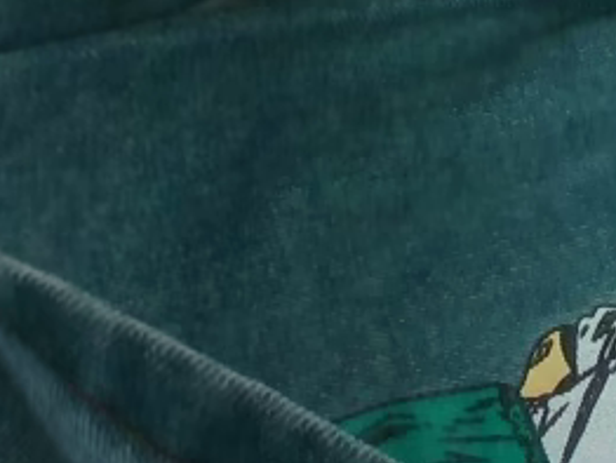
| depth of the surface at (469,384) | 9.6 inches |
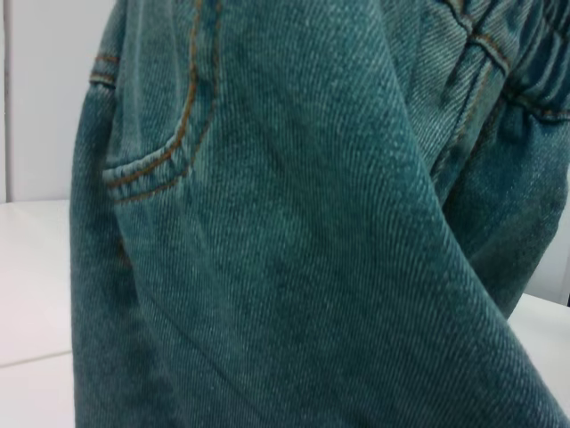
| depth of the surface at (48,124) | 36.3 inches |
